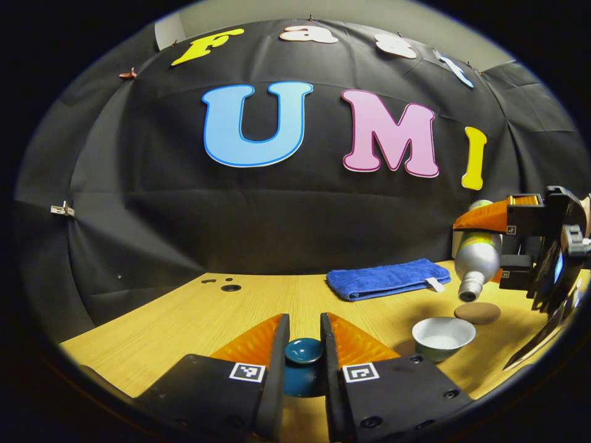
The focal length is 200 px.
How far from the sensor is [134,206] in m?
0.51

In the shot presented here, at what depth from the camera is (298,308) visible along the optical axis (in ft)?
1.20

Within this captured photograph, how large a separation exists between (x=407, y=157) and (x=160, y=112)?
0.85m

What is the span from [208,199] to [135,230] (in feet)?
1.00

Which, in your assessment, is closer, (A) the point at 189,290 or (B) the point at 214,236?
(A) the point at 189,290

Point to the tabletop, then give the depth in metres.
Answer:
(177, 320), 0.261 metres

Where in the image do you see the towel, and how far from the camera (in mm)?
(386,278), 456 mm

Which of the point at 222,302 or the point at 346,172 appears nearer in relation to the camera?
the point at 222,302

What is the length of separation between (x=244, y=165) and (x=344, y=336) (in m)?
0.53

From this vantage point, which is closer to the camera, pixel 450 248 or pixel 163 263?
pixel 163 263

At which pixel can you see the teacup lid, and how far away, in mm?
(304,351), 94 mm

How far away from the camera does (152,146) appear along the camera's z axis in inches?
18.91

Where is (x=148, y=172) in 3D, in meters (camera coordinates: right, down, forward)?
(-0.484, -0.186, 0.498)

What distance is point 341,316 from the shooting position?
318mm

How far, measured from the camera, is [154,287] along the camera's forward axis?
1.787 ft

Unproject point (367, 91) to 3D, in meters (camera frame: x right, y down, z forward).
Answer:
(0.230, -0.490, 0.482)

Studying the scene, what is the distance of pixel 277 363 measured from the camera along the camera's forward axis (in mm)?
70

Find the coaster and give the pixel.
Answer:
[478, 312]

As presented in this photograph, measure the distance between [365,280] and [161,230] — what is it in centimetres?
64.6

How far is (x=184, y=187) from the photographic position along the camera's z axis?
20.71 inches

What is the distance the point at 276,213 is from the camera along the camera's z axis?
0.57 m
